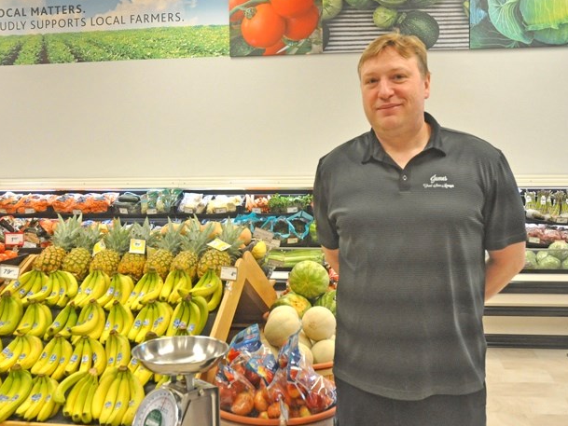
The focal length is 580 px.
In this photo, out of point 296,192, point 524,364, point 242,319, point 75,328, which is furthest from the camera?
point 296,192

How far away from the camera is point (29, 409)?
2.12 metres

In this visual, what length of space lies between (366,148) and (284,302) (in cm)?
121

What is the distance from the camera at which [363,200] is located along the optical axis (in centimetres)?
180

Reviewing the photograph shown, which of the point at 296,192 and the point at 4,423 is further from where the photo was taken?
the point at 296,192

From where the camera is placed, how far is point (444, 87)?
6445 mm

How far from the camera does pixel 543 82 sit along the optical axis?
20.9 feet

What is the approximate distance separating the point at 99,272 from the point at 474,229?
1815mm

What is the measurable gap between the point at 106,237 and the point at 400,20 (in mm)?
4691

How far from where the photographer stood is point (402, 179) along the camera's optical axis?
69.9 inches

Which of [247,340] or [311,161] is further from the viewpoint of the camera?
[311,161]

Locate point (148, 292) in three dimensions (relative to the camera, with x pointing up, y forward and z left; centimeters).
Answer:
(-37, 270, 63)

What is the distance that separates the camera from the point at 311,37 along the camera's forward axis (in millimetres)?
6549

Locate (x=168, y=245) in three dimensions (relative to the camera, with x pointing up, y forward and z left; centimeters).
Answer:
(-16, 293, 58)

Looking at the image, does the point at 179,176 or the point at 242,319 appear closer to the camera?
the point at 242,319

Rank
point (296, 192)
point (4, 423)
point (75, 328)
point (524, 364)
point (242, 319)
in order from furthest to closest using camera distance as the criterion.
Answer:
point (296, 192), point (524, 364), point (242, 319), point (75, 328), point (4, 423)

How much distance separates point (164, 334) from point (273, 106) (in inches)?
179

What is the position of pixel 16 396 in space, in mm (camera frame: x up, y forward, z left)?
(-694, 2189, 1011)

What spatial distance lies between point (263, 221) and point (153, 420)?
4.28 metres

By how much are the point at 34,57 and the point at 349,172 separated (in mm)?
6167

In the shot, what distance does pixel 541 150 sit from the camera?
6.39m

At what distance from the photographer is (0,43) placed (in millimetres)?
6919

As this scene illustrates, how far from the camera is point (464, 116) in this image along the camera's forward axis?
6.47 metres
